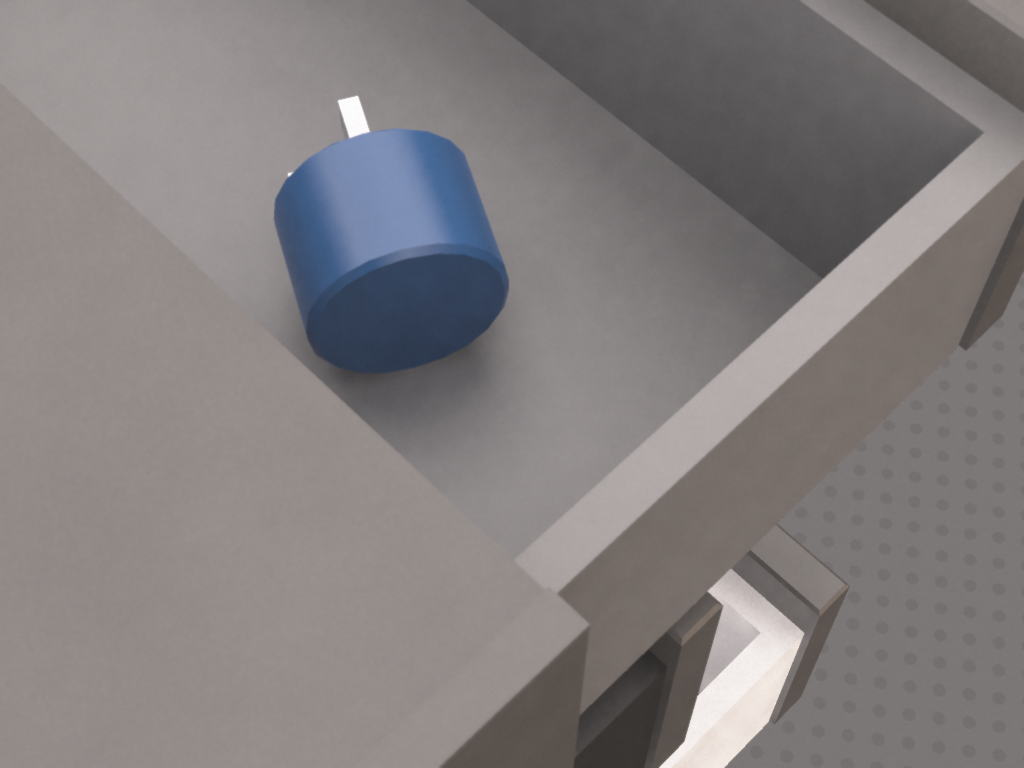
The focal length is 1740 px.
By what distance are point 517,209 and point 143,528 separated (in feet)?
0.518

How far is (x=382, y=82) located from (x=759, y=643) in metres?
0.176

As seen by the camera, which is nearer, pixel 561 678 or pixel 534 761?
pixel 561 678

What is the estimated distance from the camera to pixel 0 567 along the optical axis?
0.736 ft

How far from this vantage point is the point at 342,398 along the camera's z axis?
1.127 ft

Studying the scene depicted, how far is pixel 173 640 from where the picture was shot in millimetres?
219

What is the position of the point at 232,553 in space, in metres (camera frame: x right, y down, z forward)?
(-0.036, 0.022, 0.225)

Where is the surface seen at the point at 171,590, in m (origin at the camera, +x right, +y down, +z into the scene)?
(-0.044, 0.026, 0.223)

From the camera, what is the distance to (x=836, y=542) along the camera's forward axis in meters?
0.761

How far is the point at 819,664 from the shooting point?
2.407ft

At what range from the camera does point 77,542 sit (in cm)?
22.6

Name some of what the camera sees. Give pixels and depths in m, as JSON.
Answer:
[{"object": "plug", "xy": [388, 248], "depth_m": 0.312}]

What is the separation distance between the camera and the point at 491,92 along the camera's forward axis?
382 mm

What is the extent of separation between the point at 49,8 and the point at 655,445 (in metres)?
0.205

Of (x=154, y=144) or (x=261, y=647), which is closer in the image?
(x=261, y=647)

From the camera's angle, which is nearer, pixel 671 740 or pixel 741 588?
pixel 671 740

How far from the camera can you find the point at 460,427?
34.0 cm

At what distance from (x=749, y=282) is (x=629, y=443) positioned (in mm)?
46
